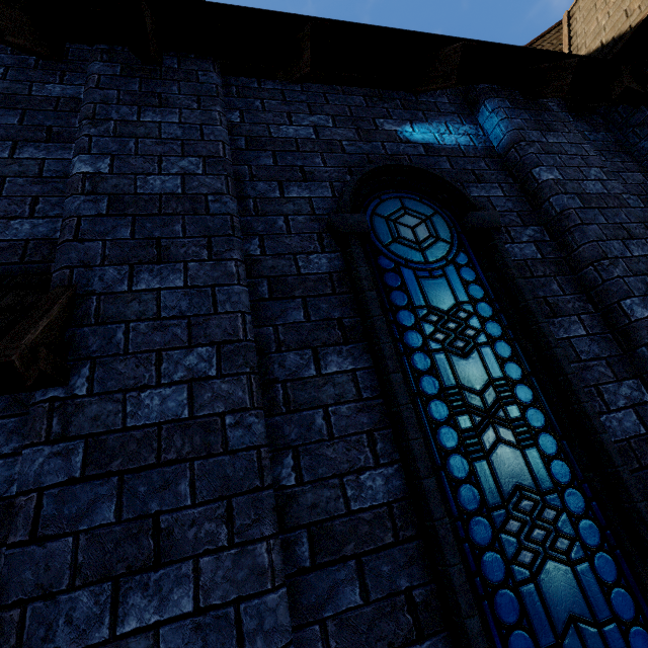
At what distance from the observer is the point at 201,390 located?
1623 millimetres

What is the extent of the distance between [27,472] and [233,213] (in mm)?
1722

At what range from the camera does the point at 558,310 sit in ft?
8.60

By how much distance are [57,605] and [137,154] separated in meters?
2.48

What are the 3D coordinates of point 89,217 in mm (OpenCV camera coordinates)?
(-1414, -644, 1954)

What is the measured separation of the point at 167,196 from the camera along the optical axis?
2.13 m

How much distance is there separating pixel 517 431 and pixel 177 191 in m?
2.74

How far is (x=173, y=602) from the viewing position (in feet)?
4.10

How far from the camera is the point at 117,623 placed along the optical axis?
47.1 inches

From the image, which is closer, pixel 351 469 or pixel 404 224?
pixel 351 469

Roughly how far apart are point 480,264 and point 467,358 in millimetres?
917

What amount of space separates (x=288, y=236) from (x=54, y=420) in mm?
1751

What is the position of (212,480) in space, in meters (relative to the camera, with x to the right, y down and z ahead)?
(-0.50, 0.70, 1.46)

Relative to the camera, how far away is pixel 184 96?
103 inches

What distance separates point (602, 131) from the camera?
4199mm

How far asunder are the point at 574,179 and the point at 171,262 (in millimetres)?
3710

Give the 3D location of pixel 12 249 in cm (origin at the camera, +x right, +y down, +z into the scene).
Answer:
(-192, -46, 199)

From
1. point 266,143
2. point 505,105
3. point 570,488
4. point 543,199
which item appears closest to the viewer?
point 570,488

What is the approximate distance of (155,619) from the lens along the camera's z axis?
1220 millimetres

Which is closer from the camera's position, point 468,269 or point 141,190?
point 141,190

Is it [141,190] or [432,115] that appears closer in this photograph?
[141,190]

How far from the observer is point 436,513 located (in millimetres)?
1656

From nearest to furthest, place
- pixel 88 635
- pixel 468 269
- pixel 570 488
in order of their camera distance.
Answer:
pixel 88 635
pixel 570 488
pixel 468 269
